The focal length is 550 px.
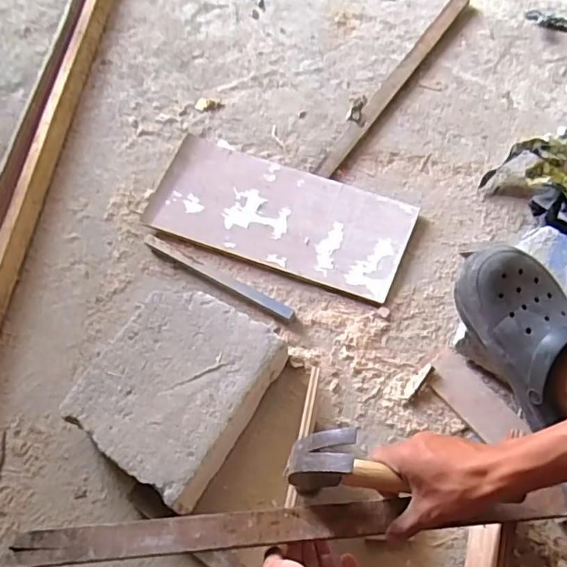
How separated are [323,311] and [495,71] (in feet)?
1.853

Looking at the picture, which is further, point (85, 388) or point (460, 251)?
point (460, 251)

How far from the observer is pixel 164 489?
2.115 feet

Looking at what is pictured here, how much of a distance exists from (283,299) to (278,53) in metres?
0.508

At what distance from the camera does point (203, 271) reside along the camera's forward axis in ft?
2.818

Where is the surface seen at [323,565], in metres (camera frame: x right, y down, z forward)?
(0.037, 0.268, 0.490)

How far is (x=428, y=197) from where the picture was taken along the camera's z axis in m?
0.898

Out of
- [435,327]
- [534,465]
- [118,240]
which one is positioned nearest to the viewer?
[534,465]

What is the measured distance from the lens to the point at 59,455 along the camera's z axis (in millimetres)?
757

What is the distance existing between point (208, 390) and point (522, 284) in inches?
15.84

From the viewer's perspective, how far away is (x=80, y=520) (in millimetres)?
708

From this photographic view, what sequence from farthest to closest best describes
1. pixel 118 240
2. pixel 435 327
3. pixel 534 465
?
pixel 118 240
pixel 435 327
pixel 534 465

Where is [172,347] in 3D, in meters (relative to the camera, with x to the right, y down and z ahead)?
(-0.142, 0.087, 0.737)

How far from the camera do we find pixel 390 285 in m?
0.820

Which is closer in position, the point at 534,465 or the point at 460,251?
the point at 534,465

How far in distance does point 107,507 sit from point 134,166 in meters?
0.557

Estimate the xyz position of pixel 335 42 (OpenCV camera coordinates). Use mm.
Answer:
(104, -434, 1101)

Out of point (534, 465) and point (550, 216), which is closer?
point (534, 465)

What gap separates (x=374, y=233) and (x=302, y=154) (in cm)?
20.5

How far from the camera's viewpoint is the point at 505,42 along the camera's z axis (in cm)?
106.0

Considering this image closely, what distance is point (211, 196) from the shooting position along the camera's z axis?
917 mm

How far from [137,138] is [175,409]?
1.739ft

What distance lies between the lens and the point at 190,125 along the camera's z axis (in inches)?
40.65
